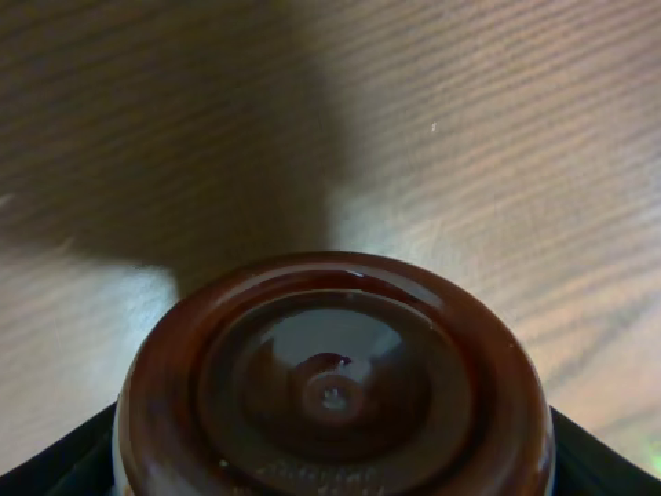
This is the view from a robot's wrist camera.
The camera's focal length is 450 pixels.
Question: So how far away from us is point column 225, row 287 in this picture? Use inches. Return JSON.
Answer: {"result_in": 3.2}

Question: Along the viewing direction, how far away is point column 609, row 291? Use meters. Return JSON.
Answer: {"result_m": 0.174}

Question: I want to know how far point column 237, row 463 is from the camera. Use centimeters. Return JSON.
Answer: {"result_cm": 6.4}

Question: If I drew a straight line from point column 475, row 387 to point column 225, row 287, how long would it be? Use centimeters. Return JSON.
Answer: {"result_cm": 4.7}

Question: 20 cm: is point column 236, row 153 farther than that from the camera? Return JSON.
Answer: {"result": false}

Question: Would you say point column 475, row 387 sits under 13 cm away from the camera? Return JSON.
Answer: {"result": true}

